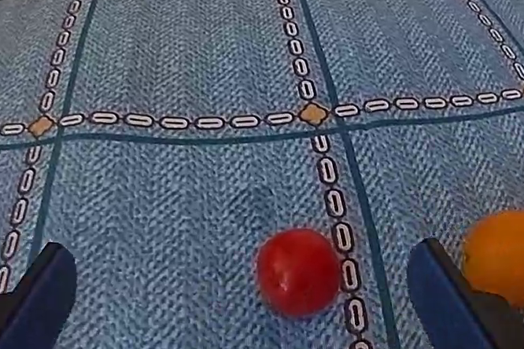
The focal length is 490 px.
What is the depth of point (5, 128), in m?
0.213
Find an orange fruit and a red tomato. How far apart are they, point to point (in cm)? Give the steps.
Orange fruit: pixel (519, 255), depth ≈ 13.8 cm
Red tomato: pixel (296, 265), depth ≈ 14.7 cm
Gap across the image ≈ 7.5 cm
Depth gap = 14.7 - 13.8 = 0.9 cm
Straight-line distance = √(gap across the image² + depth gap²) = √(7.5² + 0.9²) = 7.6 cm
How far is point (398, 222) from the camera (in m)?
0.180
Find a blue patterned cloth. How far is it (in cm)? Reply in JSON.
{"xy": [143, 91], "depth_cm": 22.9}
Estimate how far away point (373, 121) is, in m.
0.217
